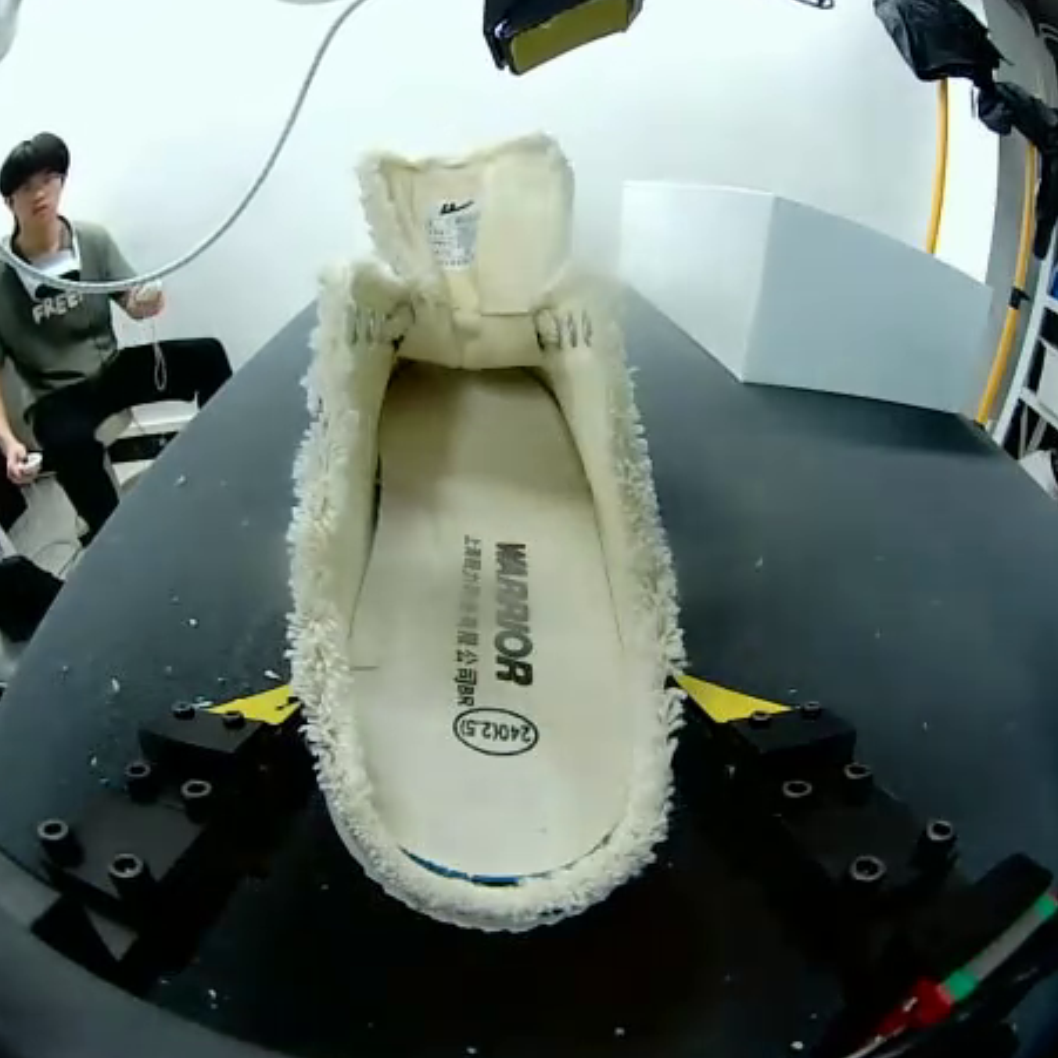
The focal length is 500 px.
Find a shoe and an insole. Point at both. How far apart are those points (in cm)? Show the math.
Shoe: at (486, 639), depth ≈ 11.5 cm
Insole: at (496, 721), depth ≈ 9.8 cm
Difference across the image ≈ 1.4 cm
Depth difference = 11.5 - 9.8 = 1.7 cm
Distance = √(difference across the image² + depth difference²) = √(1.4² + 1.7²) = 2.2 cm
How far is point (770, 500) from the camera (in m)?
0.21
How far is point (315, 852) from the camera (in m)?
0.09
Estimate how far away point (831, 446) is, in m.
0.26
